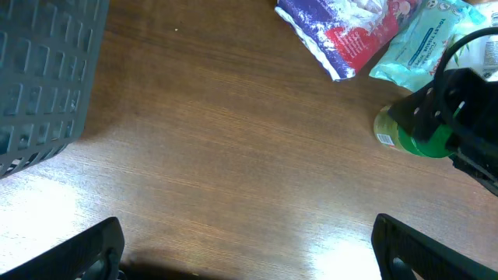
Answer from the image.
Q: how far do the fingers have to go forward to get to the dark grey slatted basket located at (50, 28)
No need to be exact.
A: 7 inches
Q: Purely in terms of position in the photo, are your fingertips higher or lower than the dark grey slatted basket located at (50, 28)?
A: lower
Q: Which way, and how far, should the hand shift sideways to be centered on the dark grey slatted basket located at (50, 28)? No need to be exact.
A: 7 inches to the left
